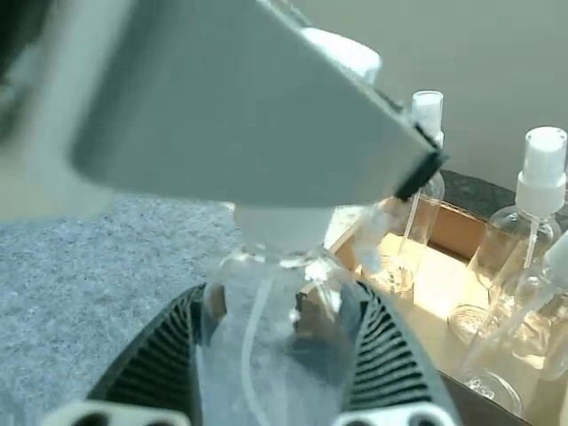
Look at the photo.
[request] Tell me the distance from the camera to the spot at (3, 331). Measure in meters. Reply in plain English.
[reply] Maybe 0.250 metres.
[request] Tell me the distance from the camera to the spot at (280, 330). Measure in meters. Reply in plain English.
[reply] Maybe 0.105 metres.
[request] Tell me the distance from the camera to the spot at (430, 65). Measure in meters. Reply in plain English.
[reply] Maybe 0.420 metres.
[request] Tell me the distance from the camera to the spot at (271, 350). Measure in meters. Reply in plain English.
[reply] Maybe 0.106 metres.
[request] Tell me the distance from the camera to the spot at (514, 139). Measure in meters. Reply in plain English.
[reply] Maybe 0.408 metres.
